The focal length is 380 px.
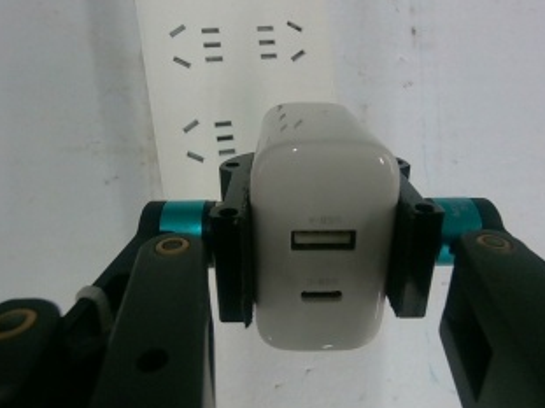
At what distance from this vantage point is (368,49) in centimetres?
22.0

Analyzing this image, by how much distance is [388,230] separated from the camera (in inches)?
3.48

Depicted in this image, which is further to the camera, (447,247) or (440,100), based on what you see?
(440,100)

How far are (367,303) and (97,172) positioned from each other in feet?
0.494

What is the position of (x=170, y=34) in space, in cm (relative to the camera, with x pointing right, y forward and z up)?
(-4.4, 16.7, 7.4)

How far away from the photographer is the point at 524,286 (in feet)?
0.208

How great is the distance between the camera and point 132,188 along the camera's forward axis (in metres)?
0.193

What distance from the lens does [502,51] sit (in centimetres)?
24.1

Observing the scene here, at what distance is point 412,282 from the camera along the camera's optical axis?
3.40 inches

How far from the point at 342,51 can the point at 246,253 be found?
17.0cm

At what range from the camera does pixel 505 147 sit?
0.243 m

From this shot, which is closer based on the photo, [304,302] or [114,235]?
[304,302]

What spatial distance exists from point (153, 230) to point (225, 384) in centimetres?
14.8

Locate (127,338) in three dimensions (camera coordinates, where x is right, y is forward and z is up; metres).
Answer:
(-0.021, 0.054, -0.019)

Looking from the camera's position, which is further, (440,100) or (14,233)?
(440,100)

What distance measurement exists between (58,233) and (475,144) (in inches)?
9.60

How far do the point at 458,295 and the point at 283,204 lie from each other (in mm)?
41

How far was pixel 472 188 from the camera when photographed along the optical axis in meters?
0.238

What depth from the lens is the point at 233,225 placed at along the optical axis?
80 millimetres

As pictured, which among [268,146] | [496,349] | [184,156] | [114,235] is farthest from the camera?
[114,235]

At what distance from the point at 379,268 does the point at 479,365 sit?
0.098ft

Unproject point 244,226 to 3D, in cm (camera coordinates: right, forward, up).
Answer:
(-0.6, 8.3, -0.5)

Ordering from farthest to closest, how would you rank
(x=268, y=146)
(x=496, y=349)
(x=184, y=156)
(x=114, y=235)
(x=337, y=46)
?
(x=337, y=46), (x=114, y=235), (x=184, y=156), (x=268, y=146), (x=496, y=349)
